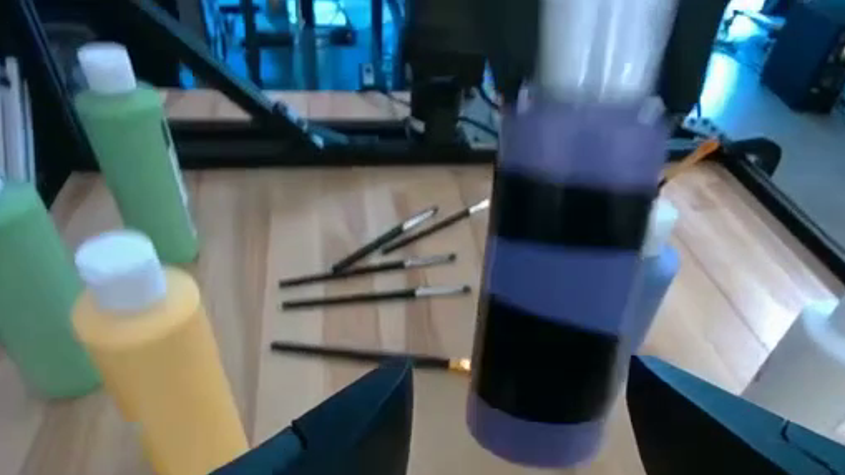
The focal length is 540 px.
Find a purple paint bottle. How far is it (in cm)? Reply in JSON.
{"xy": [581, 143], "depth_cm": 9.0}
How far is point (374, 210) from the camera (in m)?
0.53
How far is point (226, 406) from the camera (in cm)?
28.2
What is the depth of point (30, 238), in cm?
27.2
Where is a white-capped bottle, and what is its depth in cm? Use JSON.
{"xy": [837, 354], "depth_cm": 25.8}
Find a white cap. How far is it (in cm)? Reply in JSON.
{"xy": [117, 263], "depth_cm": 20.9}
